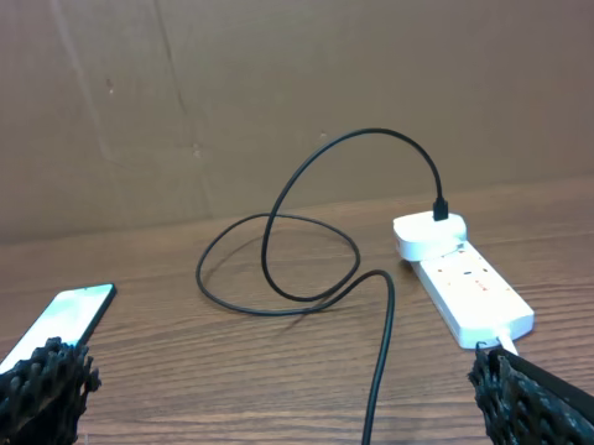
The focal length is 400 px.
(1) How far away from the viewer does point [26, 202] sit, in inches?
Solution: 26.0 inches
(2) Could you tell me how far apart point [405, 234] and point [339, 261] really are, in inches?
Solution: 3.8 inches
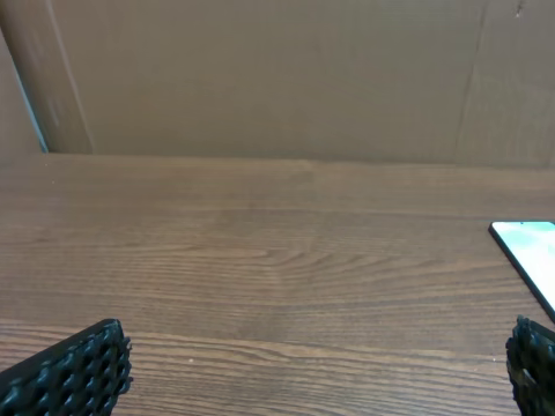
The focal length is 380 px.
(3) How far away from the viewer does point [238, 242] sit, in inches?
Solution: 16.9 inches
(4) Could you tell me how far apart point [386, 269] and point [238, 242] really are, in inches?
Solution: 6.5 inches
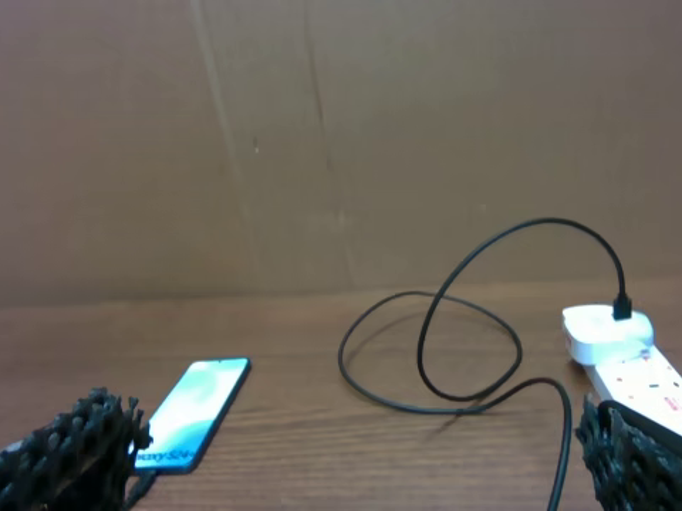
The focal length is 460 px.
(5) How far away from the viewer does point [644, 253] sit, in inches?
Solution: 22.1 inches
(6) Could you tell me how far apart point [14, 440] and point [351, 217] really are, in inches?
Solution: 17.9 inches
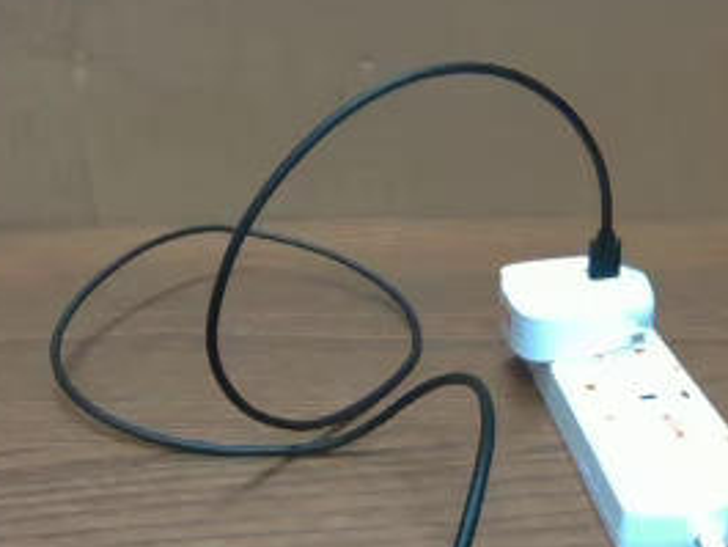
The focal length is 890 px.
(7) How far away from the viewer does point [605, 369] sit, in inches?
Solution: 16.2 inches
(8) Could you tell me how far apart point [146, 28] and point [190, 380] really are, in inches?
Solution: 9.9 inches
